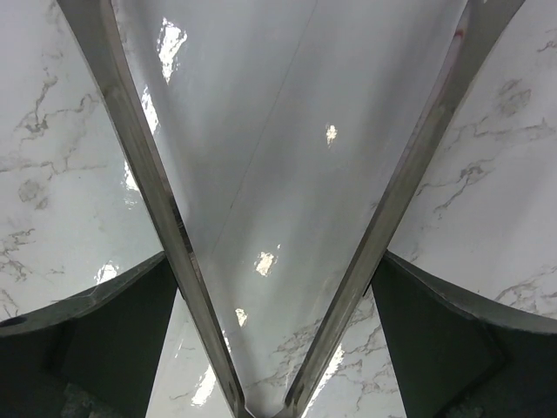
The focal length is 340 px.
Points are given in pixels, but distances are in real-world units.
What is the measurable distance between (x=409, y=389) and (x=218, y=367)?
0.103 metres

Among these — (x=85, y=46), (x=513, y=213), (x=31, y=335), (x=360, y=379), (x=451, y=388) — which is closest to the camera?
(x=31, y=335)

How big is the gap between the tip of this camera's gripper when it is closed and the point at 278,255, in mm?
5

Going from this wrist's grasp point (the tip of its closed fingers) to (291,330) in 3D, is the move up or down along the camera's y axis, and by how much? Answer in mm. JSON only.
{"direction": "down", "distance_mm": 39}

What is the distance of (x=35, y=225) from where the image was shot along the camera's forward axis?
0.148m

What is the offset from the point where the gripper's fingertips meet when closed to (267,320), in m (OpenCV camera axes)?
(-0.003, 0.034, 0.018)

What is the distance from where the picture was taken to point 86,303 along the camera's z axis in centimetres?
8.8

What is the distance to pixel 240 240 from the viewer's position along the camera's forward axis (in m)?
0.150

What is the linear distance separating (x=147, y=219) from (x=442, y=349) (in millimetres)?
119

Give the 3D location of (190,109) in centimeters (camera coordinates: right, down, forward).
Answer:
(-3.3, -3.8, 12.8)

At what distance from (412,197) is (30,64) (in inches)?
6.10

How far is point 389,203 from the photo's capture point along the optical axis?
14.2 cm

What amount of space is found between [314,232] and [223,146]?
0.174 ft

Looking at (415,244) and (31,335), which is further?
(415,244)

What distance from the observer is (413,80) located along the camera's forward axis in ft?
0.407

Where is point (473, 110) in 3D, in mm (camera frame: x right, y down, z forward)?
(74, -38, 128)

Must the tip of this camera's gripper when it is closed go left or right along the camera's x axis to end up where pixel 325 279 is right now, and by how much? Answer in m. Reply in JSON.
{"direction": "right", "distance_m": 0.024}

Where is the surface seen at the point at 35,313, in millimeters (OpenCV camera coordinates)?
(-58, 25, 81)

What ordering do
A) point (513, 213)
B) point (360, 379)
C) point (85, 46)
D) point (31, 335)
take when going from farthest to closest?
point (360, 379) → point (513, 213) → point (85, 46) → point (31, 335)

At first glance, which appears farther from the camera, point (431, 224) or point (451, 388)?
point (431, 224)

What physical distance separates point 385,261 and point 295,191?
0.148ft

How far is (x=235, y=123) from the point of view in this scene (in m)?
0.130

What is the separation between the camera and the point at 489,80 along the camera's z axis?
0.124 metres

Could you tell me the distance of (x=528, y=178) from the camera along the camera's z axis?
0.138 m

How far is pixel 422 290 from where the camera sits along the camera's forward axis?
3.84 inches
